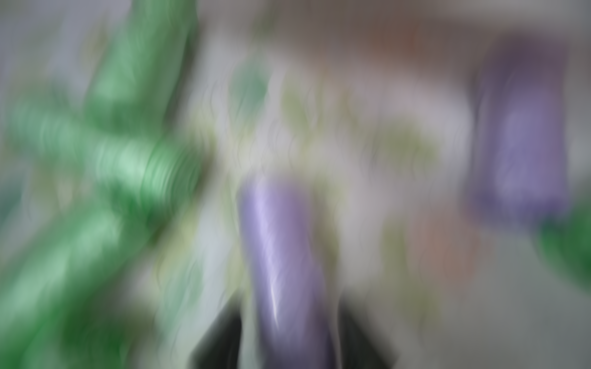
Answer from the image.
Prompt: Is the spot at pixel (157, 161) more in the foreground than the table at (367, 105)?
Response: yes

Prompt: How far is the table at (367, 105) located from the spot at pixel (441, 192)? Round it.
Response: 7 cm

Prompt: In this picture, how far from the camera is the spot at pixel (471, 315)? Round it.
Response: 11 cm

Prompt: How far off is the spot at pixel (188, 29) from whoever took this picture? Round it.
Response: 15 cm

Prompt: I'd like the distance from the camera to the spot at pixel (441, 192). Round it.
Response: 13 cm

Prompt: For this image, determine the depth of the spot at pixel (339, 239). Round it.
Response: 12 cm

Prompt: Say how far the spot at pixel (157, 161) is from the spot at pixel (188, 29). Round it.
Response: 11 cm

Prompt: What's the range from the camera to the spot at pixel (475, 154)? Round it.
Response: 12 cm

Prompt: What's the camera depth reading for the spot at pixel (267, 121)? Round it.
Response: 14 cm

